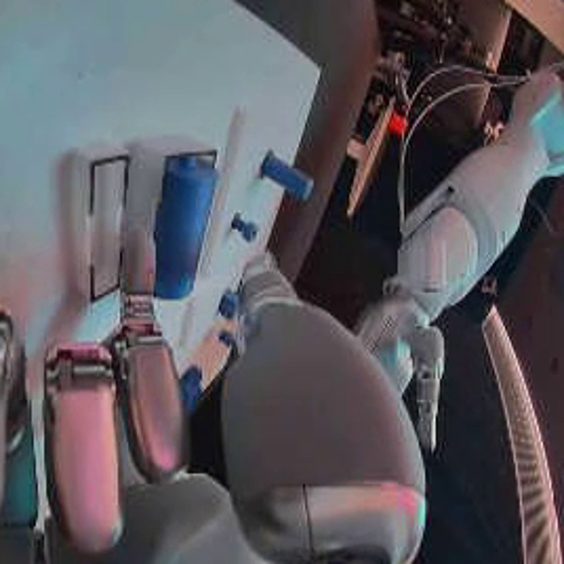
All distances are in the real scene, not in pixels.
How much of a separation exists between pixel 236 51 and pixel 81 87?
10.2 centimetres

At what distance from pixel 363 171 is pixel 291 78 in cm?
156.3

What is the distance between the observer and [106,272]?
0.111m

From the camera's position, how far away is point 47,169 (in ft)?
0.242

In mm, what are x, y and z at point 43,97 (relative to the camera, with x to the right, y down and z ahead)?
(-72, -52, 62)

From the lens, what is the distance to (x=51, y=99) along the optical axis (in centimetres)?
6.6

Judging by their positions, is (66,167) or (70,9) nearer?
(70,9)

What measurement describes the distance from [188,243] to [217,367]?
1.042ft

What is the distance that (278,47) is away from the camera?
0.192 metres

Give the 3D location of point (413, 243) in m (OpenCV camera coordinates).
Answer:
(0.178, -0.043, 0.374)

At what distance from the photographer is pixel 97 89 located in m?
0.081

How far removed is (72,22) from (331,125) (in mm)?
420

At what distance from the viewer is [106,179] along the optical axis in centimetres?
9.1

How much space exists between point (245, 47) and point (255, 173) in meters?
0.090

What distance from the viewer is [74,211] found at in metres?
0.092

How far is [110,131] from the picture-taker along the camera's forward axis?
3.72 inches

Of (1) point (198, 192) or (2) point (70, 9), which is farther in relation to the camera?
(1) point (198, 192)

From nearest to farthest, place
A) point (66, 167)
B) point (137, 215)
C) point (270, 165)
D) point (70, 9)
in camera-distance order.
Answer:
point (70, 9), point (66, 167), point (137, 215), point (270, 165)

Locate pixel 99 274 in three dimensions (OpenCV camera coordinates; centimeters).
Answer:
(-8.0, -0.4, 10.8)

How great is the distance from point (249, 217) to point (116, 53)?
0.180 metres

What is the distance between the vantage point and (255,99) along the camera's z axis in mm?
192

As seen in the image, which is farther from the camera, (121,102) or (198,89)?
(198,89)

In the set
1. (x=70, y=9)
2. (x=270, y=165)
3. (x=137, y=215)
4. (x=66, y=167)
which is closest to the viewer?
(x=70, y=9)
